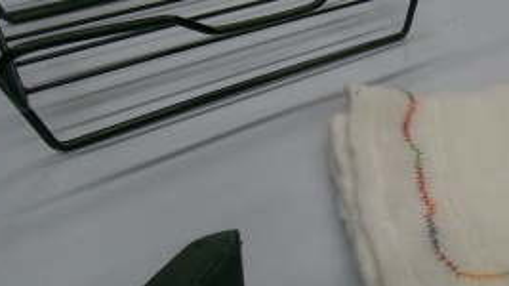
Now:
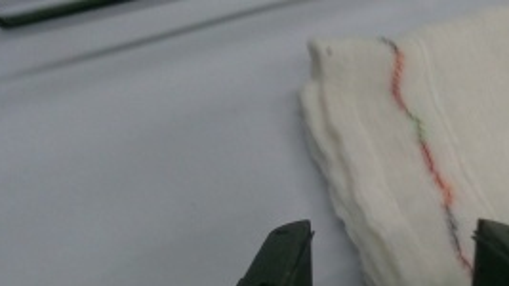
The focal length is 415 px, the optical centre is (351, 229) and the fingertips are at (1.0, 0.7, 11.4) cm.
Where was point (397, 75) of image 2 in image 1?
[409, 115]
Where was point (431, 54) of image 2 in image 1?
[441, 105]
